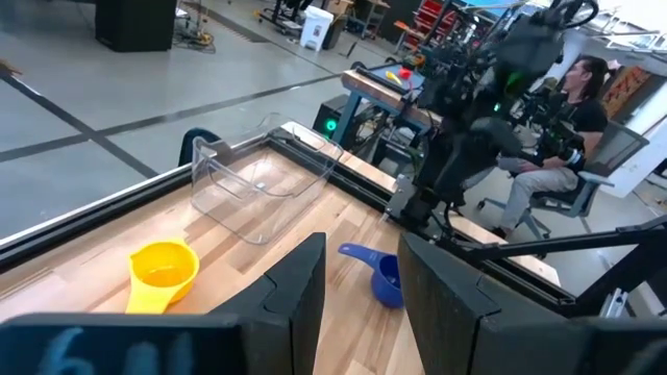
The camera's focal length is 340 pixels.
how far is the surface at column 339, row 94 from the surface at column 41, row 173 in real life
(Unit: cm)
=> 326.5cm
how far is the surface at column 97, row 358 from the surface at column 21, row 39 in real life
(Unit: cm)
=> 351.1cm
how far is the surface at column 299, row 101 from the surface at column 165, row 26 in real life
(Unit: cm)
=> 140.4cm
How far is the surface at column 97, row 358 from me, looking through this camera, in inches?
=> 1.4in
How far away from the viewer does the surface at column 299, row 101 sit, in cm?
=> 355.6cm
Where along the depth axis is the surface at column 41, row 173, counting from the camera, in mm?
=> 1550mm
